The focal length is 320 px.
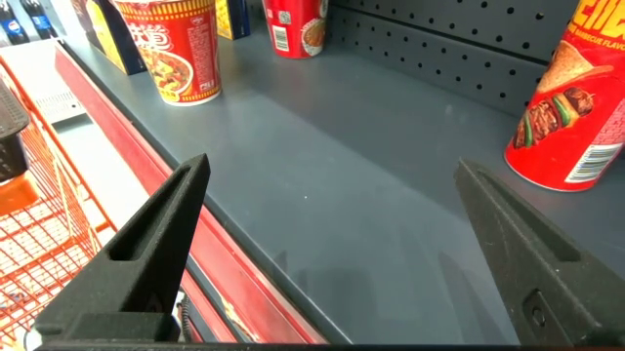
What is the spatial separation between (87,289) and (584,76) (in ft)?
0.863

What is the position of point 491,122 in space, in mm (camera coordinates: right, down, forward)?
(163, -48, 288)

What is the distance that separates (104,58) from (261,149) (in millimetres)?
279

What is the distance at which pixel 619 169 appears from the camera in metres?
0.255

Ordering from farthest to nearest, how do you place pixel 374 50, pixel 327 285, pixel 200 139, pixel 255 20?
pixel 255 20
pixel 374 50
pixel 200 139
pixel 327 285

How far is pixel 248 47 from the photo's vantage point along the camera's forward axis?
16.08 inches

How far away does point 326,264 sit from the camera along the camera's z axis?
0.624 ft

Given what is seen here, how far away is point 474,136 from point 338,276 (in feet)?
0.587

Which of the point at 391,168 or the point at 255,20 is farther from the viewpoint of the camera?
the point at 255,20

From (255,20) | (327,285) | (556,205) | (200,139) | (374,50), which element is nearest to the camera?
(327,285)

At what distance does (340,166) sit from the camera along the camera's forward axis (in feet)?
0.812

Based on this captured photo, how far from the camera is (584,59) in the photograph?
190 mm

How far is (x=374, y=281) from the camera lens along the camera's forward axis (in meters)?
0.182

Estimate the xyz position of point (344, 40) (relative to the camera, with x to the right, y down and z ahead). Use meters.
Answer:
(0.043, -0.177, 0.420)

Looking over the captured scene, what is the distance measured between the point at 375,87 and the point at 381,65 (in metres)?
0.078

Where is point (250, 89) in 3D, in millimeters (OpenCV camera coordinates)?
(-63, -89, 332)

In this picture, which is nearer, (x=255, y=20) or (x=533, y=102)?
(x=533, y=102)

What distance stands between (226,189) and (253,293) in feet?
0.250

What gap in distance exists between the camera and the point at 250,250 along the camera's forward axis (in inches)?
7.86

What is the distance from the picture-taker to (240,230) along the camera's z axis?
0.678ft

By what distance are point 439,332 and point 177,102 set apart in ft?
0.961

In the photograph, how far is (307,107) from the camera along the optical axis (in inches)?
11.98

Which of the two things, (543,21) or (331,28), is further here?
(331,28)
